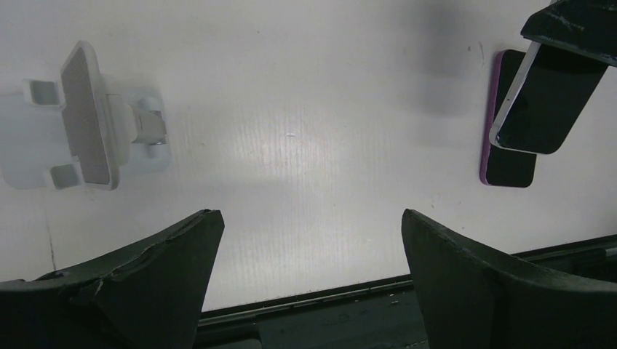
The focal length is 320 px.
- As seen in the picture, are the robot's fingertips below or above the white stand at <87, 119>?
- Below.
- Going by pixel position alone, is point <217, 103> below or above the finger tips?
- Above.
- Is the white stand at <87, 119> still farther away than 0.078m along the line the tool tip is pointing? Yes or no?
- No.
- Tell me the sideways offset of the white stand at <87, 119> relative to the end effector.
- Left 0.104m.
